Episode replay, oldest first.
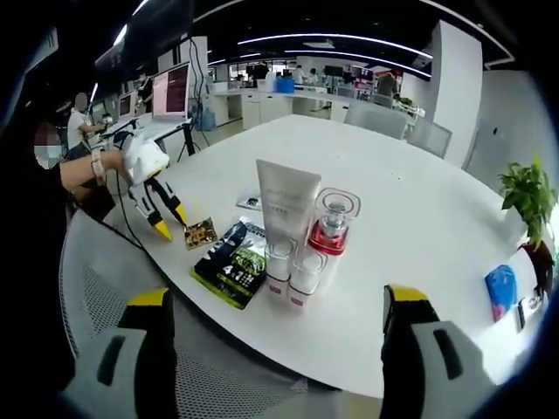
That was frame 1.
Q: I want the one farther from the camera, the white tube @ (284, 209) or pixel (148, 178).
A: The farther one is pixel (148, 178).
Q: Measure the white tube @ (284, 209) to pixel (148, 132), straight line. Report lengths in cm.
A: Somewhere around 67.4 cm.
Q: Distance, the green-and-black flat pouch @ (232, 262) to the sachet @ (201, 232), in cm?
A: Roughly 10.3 cm in a straight line.
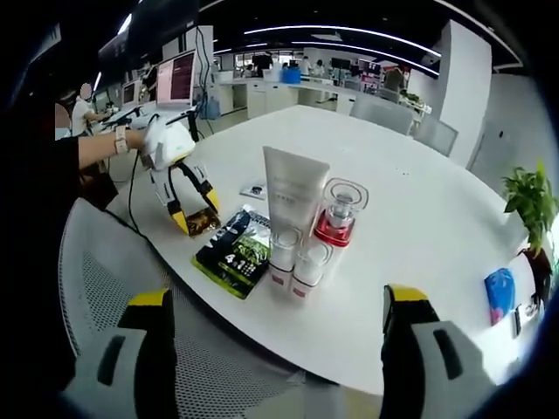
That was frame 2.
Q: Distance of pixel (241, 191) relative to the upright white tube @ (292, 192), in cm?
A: Roughly 25.9 cm.
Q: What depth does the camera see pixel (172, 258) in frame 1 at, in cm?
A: 28.7 cm or so.
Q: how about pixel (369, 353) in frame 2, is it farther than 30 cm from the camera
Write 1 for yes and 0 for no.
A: 0
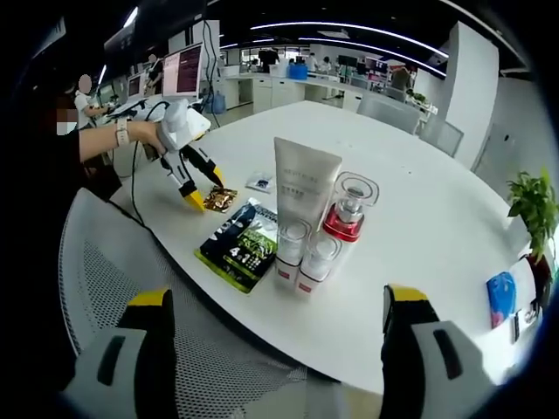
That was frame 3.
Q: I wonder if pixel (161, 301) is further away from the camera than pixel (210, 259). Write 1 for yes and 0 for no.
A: 0
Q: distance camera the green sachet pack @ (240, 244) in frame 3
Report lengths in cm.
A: That's 28.4 cm.
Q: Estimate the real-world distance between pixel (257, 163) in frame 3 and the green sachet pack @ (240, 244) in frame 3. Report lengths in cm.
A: roughly 25.0 cm
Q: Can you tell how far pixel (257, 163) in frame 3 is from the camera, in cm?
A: Around 46.3 cm.
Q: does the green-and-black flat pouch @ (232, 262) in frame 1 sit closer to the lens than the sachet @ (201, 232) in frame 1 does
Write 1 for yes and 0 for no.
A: 1
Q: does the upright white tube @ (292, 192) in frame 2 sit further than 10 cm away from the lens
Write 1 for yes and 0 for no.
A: 1
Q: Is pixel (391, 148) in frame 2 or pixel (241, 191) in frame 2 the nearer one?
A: pixel (241, 191) in frame 2
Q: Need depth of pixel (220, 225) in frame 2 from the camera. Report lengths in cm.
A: About 32.9 cm.
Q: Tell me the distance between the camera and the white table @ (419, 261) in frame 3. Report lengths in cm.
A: Estimated at 25.6 cm.
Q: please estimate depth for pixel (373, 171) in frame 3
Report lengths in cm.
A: Maybe 45.9 cm.
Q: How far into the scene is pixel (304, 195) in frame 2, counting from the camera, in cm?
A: The camera is 15.5 cm from pixel (304, 195) in frame 2.
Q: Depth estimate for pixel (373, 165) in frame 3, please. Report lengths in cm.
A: 48.3 cm.
